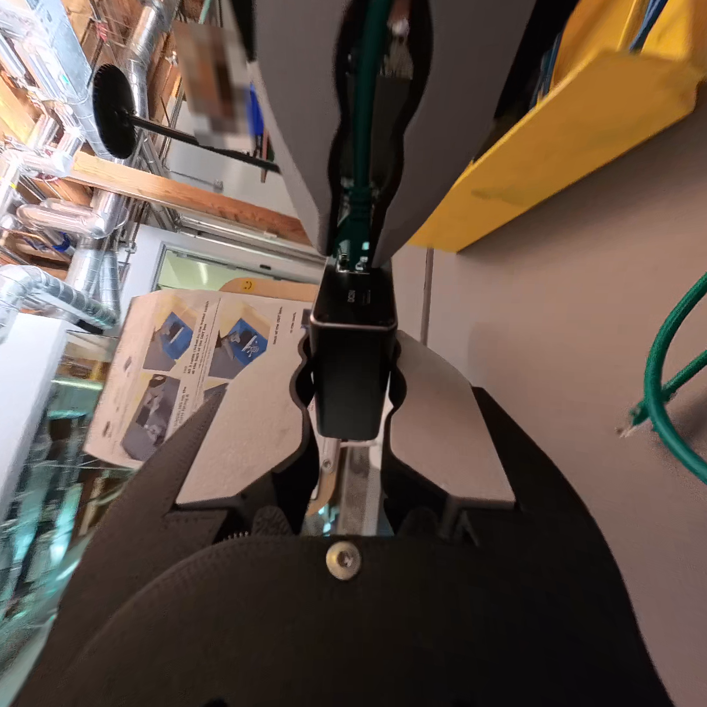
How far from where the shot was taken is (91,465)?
179.99 inches

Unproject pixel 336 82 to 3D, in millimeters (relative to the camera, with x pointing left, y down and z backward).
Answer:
(5, -72, -79)

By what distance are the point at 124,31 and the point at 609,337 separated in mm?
5770

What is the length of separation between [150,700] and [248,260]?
454.8 centimetres

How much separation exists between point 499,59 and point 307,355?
0.10m

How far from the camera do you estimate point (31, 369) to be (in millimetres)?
2135

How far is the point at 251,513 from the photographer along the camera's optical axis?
0.208 feet

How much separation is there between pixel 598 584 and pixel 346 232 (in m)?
0.11

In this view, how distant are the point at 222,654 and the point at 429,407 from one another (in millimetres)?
65

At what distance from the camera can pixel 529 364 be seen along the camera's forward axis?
0.974 ft

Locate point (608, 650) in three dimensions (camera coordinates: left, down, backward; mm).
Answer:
(-37, 43, -43)

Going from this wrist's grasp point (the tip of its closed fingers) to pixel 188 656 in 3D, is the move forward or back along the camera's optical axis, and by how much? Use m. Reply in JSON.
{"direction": "back", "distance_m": 0.104}

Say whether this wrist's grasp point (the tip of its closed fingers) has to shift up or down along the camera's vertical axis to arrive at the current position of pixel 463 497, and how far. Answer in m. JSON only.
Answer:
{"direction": "down", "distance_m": 0.040}

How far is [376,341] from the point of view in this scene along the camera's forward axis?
0.307 feet

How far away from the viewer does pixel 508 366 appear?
32.2cm

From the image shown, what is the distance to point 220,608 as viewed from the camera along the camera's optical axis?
0.04 meters

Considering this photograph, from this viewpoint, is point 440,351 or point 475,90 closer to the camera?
point 475,90

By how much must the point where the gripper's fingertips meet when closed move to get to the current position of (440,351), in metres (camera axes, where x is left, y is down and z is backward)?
(-0.132, 0.007, -0.305)

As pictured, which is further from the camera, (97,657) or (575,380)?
(575,380)

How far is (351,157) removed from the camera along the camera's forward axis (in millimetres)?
929

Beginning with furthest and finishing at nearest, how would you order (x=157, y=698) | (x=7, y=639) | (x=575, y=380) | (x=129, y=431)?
1. (x=7, y=639)
2. (x=129, y=431)
3. (x=575, y=380)
4. (x=157, y=698)

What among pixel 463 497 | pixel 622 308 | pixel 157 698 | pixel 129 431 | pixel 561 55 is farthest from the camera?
pixel 129 431

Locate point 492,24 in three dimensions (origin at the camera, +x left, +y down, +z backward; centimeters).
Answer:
(-3.4, -8.0, -7.2)

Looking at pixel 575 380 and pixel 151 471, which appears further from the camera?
pixel 575 380

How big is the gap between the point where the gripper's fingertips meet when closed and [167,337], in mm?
443

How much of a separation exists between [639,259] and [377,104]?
41.25 inches

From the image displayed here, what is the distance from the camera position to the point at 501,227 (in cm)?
37.2
